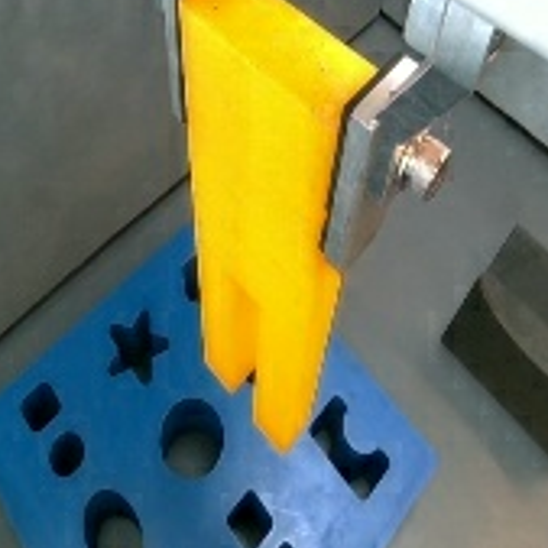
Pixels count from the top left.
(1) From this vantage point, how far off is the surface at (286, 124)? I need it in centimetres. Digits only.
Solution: 12.3
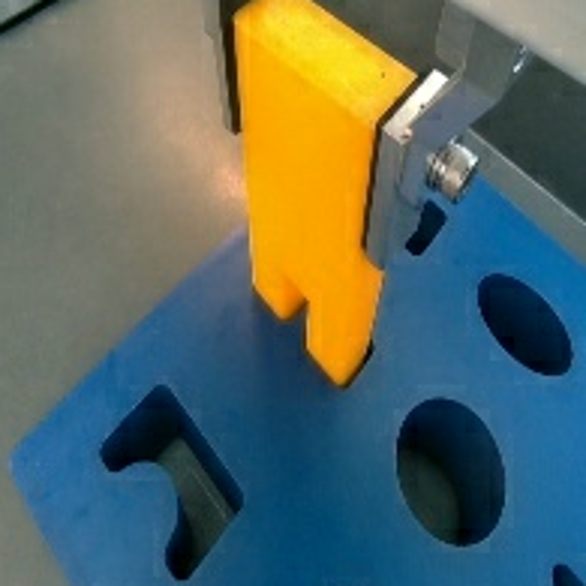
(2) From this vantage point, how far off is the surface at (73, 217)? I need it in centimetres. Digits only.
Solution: 27.2
